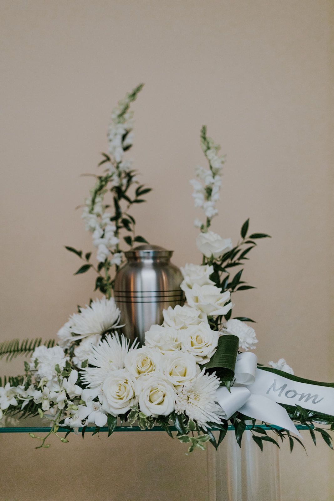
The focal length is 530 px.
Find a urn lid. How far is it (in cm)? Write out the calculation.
Position in the image: (148, 252)
Opposite edges: (124, 252), (173, 251)
Size in the image = √((173 - 124)² + (252 - 251)²) = 49 px
Actual size ≈ 12.4 cm
Depth = focal length · actual size / size in the image = 530 · 12.4 / 49 = 134.1 cm
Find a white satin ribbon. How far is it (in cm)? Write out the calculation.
Position in the image: (253, 395)
Opposite edges: (234, 372), (298, 436)
Size in the image = √((298 - 234)² + (436 - 372)²) = 91 px
Actual size ≈ 18.1 cm
Depth = focal length · actual size / size in the image = 530 · 18.1 / 91 = 105.4 cm
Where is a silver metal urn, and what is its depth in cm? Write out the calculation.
Position in the image: (146, 288)
Opposite edges: (133, 338), (157, 245)
Size in the image = √((157 - 133)² + (338 - 245)²) = 96 px
Actual size ≈ 23.7 cm
Depth = focal length · actual size / size in the image = 530 · 23.7 / 96 = 130.8 cm
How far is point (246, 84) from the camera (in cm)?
180.5
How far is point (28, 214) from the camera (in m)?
1.817
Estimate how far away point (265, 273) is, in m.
1.763
